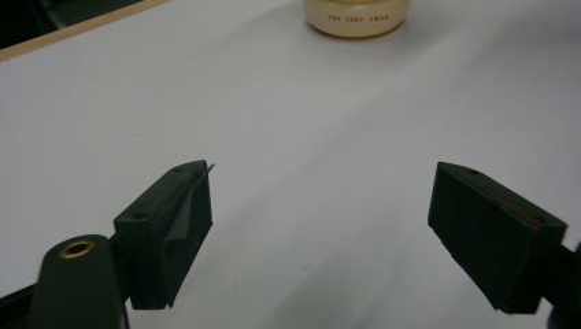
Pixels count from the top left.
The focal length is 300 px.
Would you say the surface at (287,54) lies more than 10 cm from where the camera is?
Answer: Yes.
Say whether the surface at (196,89) is located less than 30 cm from the camera that shot this.
Answer: Yes.
Out of the surface at (314,148) and the surface at (196,65), which is closer in?
Answer: Comparing the surface at (314,148) with the surface at (196,65), the nearer to the camera is the surface at (314,148).
Taking depth into account, what's the distance between the surface at (443,241) and the surface at (314,148) in cm?
Answer: The distance of the surface at (443,241) from the surface at (314,148) is about 11.0 cm.
Nearer to camera: the surface at (317,122), or the surface at (443,241)?
Answer: When the surface at (317,122) and the surface at (443,241) are compared by distance to the camera, the closer is the surface at (443,241).
